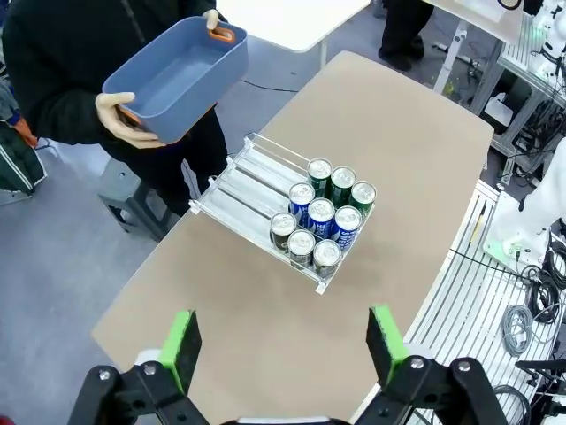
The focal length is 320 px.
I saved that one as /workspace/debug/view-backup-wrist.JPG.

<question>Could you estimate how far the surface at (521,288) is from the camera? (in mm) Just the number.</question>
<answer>777</answer>
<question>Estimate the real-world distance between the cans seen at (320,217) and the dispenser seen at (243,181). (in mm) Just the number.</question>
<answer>278</answer>
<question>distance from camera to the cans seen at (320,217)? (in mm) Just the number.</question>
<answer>605</answer>
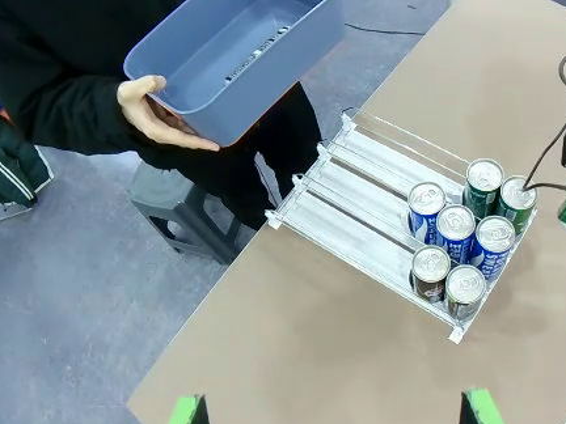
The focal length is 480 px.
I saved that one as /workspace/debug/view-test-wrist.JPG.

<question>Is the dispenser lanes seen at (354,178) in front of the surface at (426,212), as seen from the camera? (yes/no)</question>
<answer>no</answer>
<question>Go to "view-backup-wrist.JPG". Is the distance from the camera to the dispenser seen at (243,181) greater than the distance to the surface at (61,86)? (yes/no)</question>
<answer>yes</answer>
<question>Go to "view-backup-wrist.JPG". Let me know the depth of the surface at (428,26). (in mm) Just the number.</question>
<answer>2567</answer>
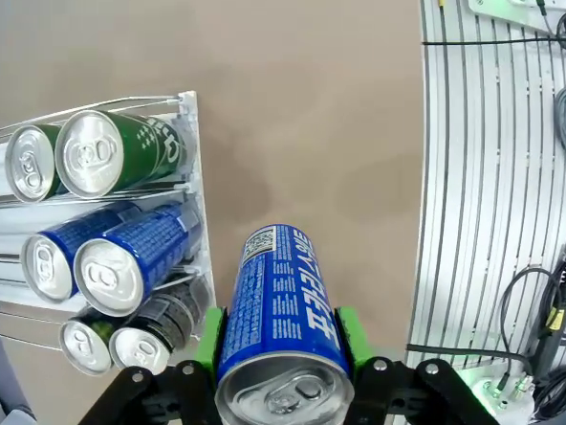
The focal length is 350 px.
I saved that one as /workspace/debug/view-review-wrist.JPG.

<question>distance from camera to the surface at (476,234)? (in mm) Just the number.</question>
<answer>457</answer>
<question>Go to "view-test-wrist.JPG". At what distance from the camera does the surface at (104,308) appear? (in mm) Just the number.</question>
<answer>1928</answer>
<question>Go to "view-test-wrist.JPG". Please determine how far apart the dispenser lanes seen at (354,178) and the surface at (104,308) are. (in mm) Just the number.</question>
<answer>1513</answer>
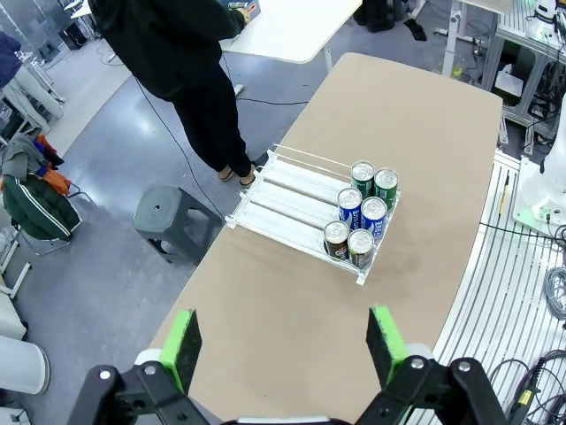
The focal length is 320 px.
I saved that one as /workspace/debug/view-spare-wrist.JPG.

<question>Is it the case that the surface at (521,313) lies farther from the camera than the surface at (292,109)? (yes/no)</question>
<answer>no</answer>
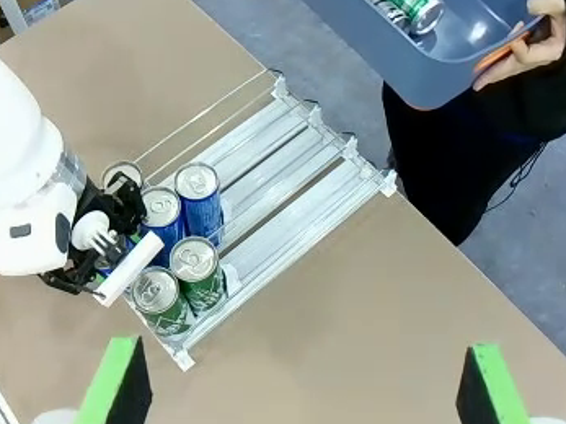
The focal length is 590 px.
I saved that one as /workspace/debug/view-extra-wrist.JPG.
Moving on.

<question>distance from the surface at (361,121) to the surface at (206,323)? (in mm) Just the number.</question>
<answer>1368</answer>
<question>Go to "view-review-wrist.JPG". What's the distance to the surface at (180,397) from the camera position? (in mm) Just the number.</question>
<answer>89</answer>
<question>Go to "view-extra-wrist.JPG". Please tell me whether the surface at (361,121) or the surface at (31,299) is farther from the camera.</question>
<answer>surface at (361,121)</answer>
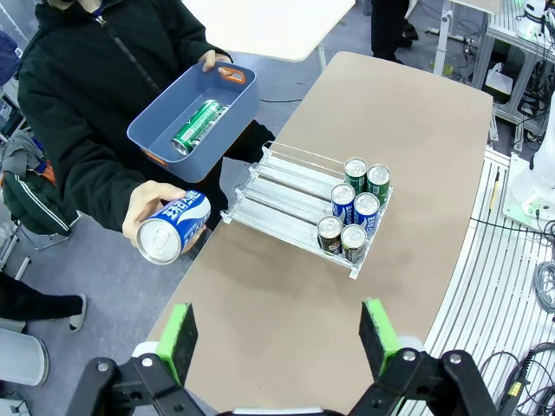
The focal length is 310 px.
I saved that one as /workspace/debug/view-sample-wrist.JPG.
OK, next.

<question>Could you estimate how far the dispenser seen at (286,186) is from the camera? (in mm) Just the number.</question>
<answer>842</answer>
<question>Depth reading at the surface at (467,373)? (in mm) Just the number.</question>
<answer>80</answer>
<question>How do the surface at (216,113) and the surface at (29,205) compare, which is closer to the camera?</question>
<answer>surface at (216,113)</answer>
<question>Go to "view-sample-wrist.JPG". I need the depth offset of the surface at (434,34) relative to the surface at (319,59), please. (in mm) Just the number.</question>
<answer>954</answer>
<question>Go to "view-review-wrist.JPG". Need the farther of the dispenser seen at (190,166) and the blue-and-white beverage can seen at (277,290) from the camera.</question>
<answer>dispenser</answer>
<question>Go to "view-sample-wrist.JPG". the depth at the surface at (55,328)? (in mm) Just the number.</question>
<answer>1756</answer>
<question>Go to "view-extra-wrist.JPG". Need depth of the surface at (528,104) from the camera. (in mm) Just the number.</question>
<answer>741</answer>
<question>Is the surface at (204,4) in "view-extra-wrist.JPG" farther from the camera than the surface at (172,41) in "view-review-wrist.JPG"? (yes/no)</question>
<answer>yes</answer>
